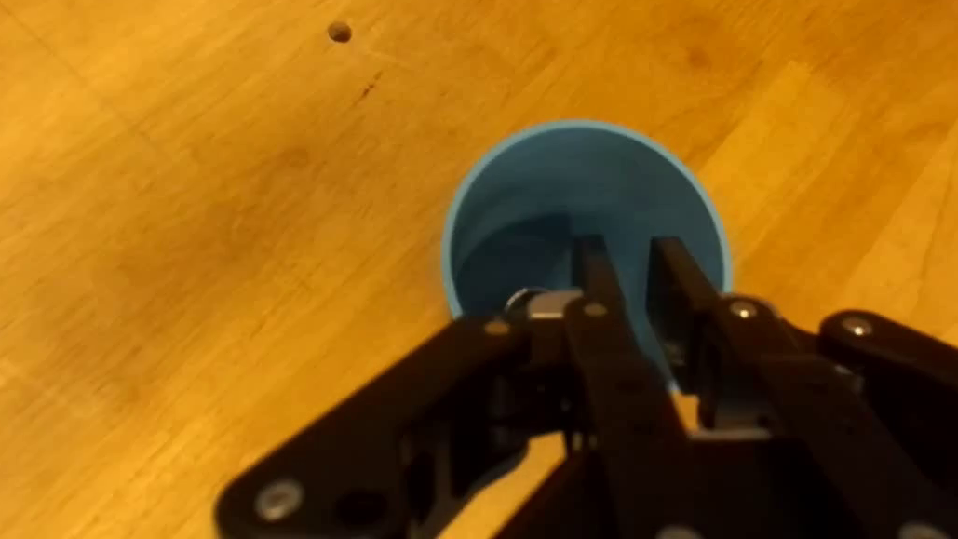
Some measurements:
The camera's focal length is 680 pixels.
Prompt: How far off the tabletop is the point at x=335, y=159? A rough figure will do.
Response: Approximately 0 millimetres.

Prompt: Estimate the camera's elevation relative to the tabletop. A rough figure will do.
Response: Approximately 245 millimetres.

